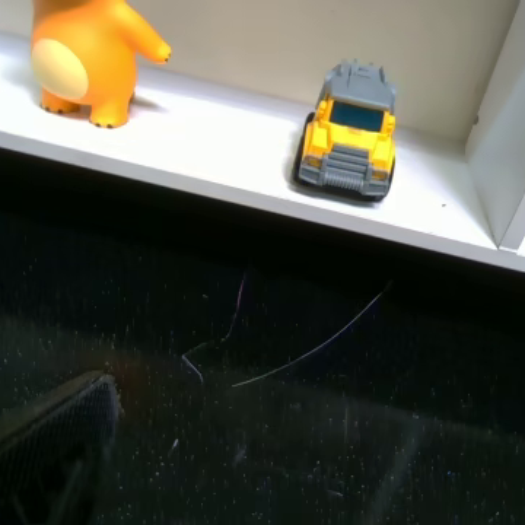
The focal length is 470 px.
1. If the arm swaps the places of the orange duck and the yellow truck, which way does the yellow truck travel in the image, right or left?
Left
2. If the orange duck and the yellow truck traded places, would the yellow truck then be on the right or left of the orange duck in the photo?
Left
